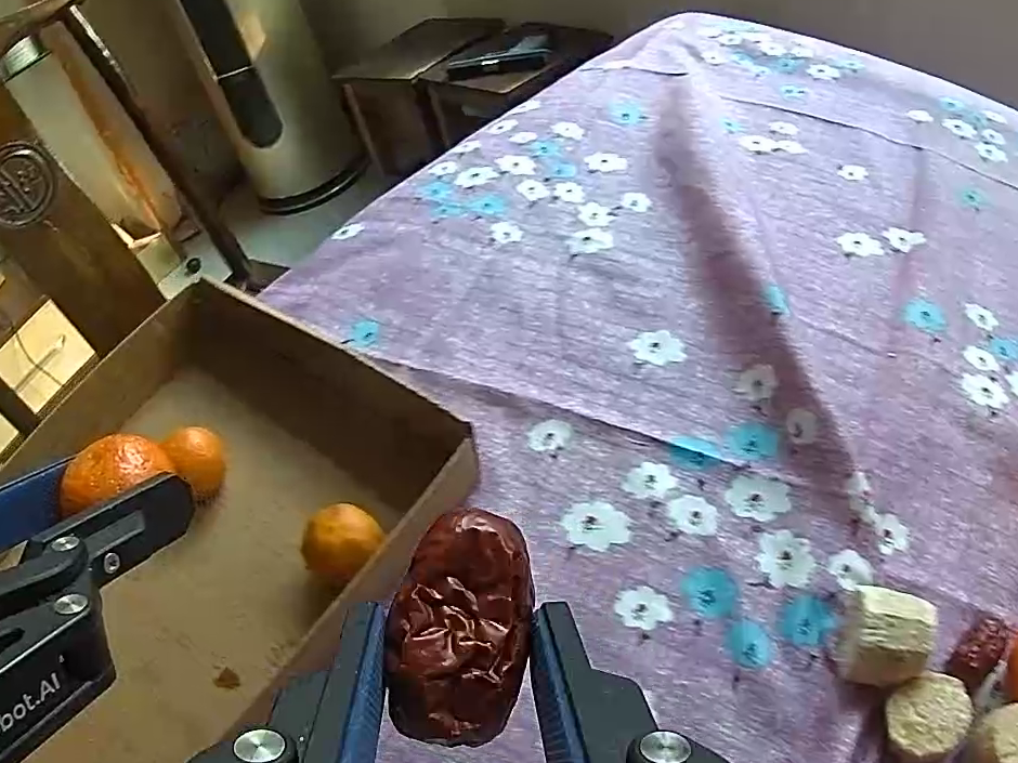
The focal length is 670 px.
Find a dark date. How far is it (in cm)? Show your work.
Pixel: (464, 601)
Opposite edges: (388, 618), (529, 633)
Span in pixels = sqrt((529 - 388)**2 + (633 - 618)**2) = 142 px
True span ~ 2.5 cm
Distance = focal length * true span / span in pixels = 670 * 2.5 / 142 = 11.8 cm
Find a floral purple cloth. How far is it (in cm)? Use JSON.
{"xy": [765, 332], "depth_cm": 27.5}
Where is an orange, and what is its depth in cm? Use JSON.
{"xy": [121, 459], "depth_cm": 17.1}
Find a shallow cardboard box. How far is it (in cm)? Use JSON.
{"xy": [223, 616], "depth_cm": 27.3}
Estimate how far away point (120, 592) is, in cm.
28.8
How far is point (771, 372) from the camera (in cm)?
26.9
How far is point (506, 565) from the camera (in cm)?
11.9
